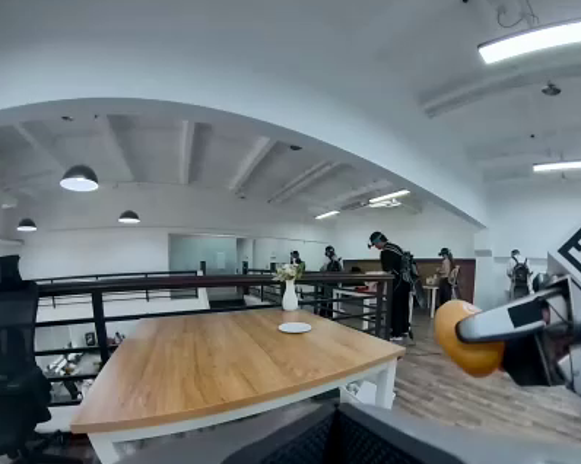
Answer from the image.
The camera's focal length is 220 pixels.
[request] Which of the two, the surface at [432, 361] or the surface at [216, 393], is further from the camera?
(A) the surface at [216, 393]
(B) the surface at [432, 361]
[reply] (B) the surface at [432, 361]
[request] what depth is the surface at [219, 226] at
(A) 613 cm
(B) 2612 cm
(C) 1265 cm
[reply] (A) 613 cm
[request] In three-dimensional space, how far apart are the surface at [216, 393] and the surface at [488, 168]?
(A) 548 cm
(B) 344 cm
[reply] (A) 548 cm
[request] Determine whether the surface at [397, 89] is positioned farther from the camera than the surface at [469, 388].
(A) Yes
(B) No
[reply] (A) Yes
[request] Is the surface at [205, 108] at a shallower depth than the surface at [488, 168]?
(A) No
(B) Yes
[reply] (B) Yes
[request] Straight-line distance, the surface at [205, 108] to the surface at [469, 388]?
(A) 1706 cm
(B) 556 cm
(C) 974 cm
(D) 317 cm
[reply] (D) 317 cm
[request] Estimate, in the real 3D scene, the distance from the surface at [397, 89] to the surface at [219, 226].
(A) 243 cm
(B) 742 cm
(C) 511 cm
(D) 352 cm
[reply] (C) 511 cm
